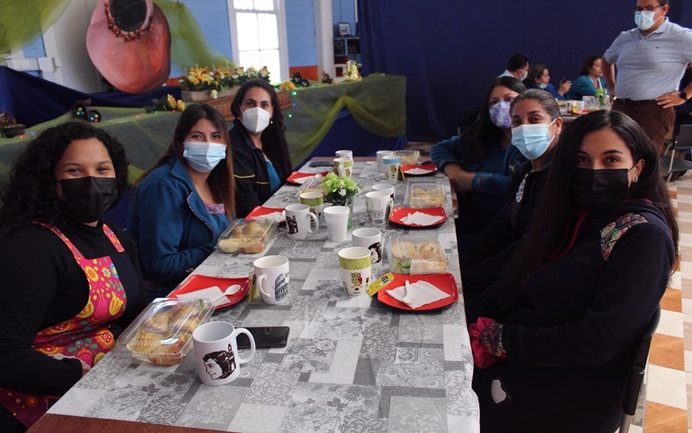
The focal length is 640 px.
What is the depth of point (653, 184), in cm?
126.9
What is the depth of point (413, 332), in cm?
116.3
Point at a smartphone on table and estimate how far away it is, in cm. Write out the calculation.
Position in the image: (265, 337)
Edges: (236, 340), (287, 334)
Apparent size = sqrt((287 - 236)**2 + (340 - 334)**2) = 51 px
True size ~ 9.2 cm
Distance from the camera = focal length * true size / apparent size = 640 * 9.2 / 51 = 115.5 cm
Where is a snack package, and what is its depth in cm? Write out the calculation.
Position in the image: (165, 330)
Edges: (130, 352), (210, 303)
Apparent size = sqrt((210 - 130)**2 + (352 - 303)**2) = 94 px
True size ~ 16.7 cm
Distance from the camera = focal length * true size / apparent size = 640 * 16.7 / 94 = 113.7 cm
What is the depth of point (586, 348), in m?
1.192
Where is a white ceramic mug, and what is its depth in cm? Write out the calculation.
Position in the image: (219, 352)
Edges: (218, 384), (220, 321)
Apparent size = sqrt((220 - 218)**2 + (384 - 321)**2) = 63 px
True size ~ 10.2 cm
Distance from the camera = focal length * true size / apparent size = 640 * 10.2 / 63 = 103.6 cm
